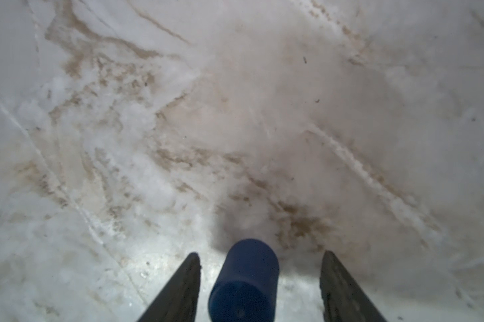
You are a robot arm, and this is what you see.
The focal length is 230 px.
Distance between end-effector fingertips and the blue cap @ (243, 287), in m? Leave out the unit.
0.016

